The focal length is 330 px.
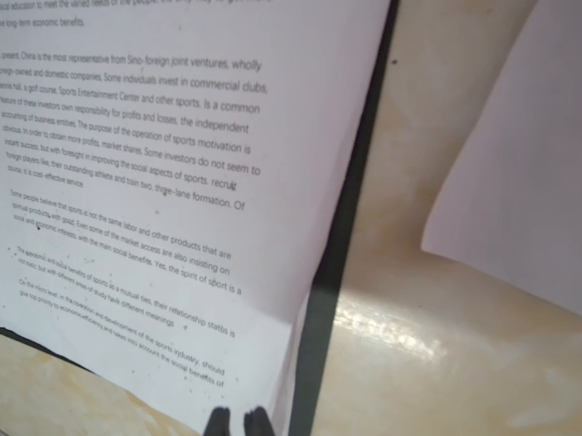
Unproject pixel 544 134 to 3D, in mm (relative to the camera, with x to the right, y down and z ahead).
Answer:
(72, -22, 110)

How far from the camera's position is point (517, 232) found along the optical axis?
0.116 meters

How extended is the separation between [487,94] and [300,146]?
2.21 inches

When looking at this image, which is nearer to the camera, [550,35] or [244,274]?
[550,35]

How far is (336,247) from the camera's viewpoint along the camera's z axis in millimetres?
129

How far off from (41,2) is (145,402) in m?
0.195

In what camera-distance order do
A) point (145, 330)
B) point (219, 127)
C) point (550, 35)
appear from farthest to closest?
point (145, 330)
point (219, 127)
point (550, 35)

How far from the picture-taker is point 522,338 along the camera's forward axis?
0.123m

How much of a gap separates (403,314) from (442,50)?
84mm

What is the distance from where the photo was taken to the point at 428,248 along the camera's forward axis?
12.3cm

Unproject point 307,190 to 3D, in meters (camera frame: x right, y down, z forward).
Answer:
(0.005, -0.009, 0.124)

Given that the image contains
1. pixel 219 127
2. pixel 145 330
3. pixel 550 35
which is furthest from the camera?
pixel 145 330

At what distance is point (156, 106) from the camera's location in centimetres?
13.1

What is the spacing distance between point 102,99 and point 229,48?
0.064m

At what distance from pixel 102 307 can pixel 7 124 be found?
103mm

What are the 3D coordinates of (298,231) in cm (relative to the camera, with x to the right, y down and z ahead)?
(0.2, 0.5, 12.8)

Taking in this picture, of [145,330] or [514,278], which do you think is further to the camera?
[145,330]

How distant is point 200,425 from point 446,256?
0.143 meters

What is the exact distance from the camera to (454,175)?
4.57 inches

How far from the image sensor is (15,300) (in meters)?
0.178

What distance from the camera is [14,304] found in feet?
0.588

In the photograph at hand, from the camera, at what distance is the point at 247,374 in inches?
5.81
